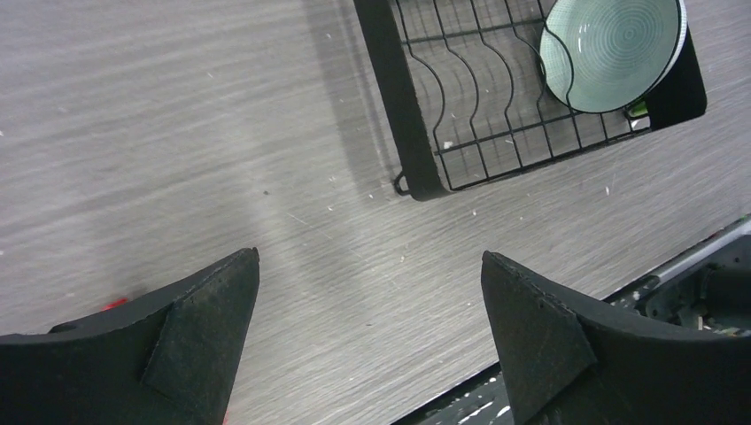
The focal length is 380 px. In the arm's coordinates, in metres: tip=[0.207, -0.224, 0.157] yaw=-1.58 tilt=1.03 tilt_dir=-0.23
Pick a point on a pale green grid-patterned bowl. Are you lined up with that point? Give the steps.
Pale green grid-patterned bowl: at (622, 35)
Where the gripper would land if lowered straight down: (304, 261)
Error right in the image ≈ 0.247 m
Error up in the image ≈ 0.187 m
Image right, in the arm's axes = (cos(yaw), sin(yaw)) = (cos(-1.58), sin(-1.58)) = (-0.009, -1.000)
Image up, in the arm's axes = (-sin(yaw), cos(yaw)) = (1.000, -0.009)
Move = error right × image right + error up × image up = 0.247 × (-0.009, -1.000) + 0.187 × (1.000, -0.009) = (0.185, -0.249) m
Goal = tip + move = (0.207, -0.224) + (0.185, -0.249) = (0.392, -0.473) m
Distance to move = √(0.185² + (-0.249)²) = 0.310 m
Lined up (within 0.02 m)? 0.310 ≥ 0.02, so no
